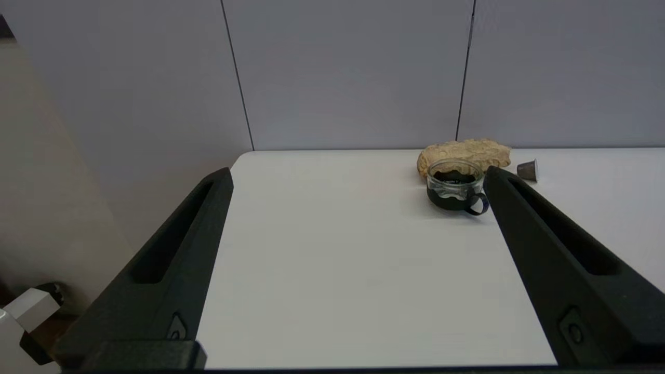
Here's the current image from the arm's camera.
> Could you work out the distance between point (491, 281) and the bread at (463, 154) in cm?
22.6 centimeters.
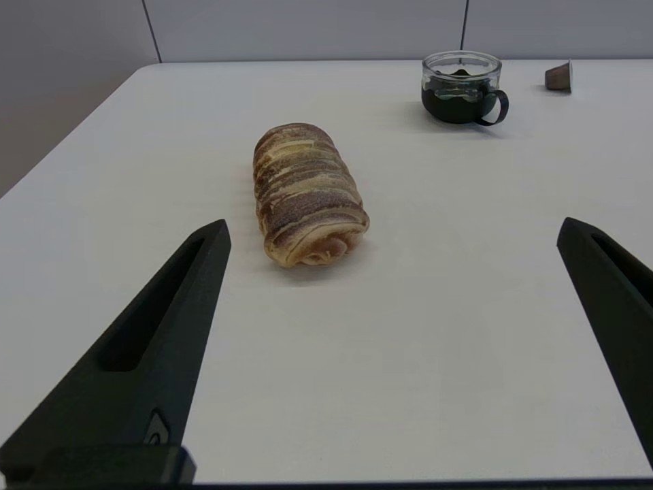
> Could you work out the distance between the bread at (307, 192) and point (377, 188) in cm?
9.3 centimeters.
